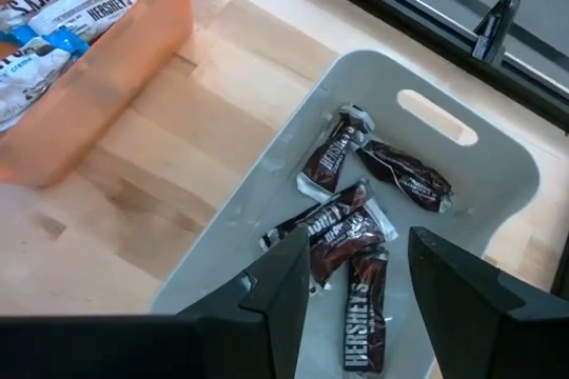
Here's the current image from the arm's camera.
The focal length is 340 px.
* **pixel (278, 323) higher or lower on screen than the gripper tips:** lower
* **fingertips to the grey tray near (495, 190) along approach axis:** 4.4 inches
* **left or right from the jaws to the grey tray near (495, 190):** right
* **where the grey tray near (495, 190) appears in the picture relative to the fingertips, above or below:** above
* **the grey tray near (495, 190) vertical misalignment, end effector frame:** down 0.9 inches
